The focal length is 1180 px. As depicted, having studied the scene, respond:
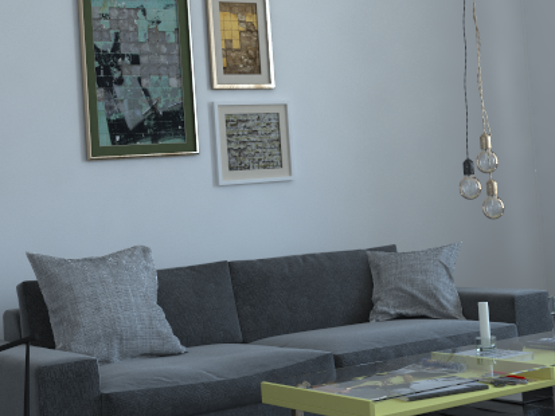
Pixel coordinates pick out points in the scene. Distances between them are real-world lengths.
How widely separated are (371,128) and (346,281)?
1007mm

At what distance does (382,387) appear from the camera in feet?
31.8

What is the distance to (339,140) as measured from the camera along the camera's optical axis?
20.1ft

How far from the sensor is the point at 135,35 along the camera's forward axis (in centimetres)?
555

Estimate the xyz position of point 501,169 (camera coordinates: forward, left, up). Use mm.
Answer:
(6691, -1283, 218)

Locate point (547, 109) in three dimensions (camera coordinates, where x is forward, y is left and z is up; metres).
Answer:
(6.70, -1.56, 0.57)

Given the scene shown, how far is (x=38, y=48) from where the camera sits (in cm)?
532

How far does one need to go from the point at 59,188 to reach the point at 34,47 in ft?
2.08

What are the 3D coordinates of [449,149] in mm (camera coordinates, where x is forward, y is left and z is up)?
(6501, -953, 323)

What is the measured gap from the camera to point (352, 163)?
6.17 metres

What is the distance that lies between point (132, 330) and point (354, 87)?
6.78 ft

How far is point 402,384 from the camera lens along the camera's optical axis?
9655 mm

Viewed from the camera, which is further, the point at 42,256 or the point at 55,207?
the point at 55,207

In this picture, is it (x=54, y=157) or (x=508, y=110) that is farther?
(x=508, y=110)

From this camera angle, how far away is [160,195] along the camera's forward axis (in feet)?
18.4

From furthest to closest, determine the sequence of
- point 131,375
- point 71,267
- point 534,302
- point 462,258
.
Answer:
point 462,258 > point 534,302 > point 71,267 > point 131,375

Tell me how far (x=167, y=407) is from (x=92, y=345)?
0.52 m

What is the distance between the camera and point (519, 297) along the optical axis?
5.20 meters

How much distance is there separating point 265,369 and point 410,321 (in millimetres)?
1041

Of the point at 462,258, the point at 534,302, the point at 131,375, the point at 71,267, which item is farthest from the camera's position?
the point at 462,258

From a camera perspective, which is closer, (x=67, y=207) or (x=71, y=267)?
(x=71, y=267)

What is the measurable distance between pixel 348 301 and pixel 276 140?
92 centimetres

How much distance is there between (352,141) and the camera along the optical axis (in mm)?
6169
